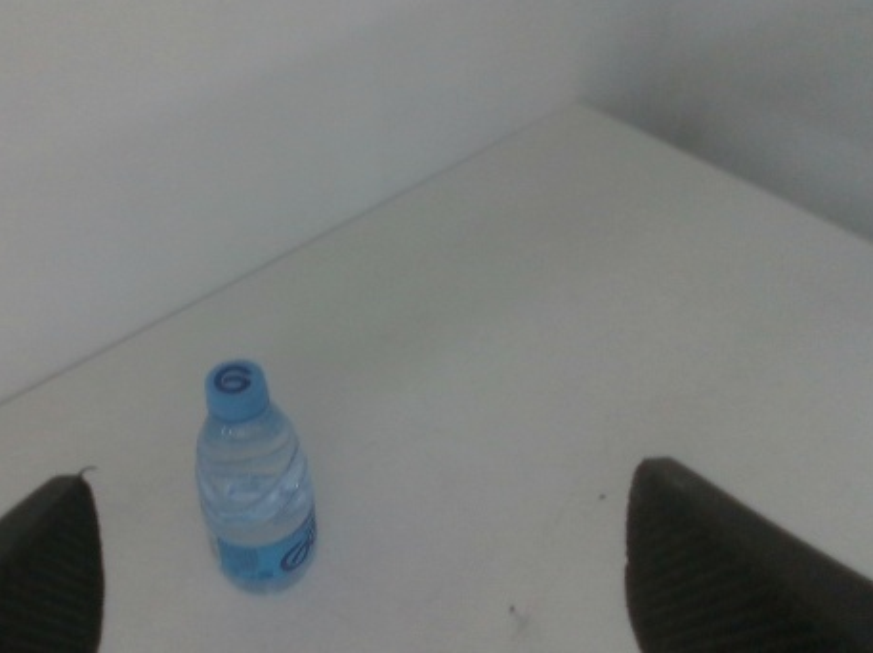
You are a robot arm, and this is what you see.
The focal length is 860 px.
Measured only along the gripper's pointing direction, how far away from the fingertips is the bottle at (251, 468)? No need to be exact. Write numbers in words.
Two hundred ninety-four millimetres
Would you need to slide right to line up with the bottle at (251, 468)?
No
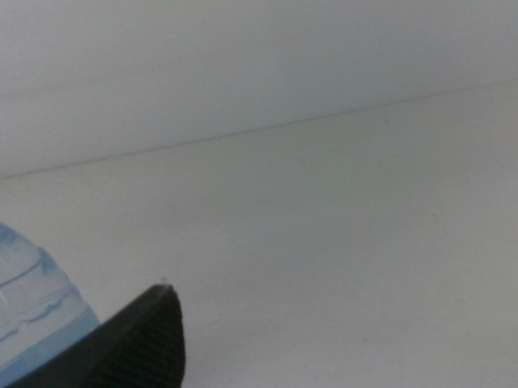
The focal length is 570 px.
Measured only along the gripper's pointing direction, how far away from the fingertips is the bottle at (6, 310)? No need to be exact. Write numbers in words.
One hundred seven millimetres
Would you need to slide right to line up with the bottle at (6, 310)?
No
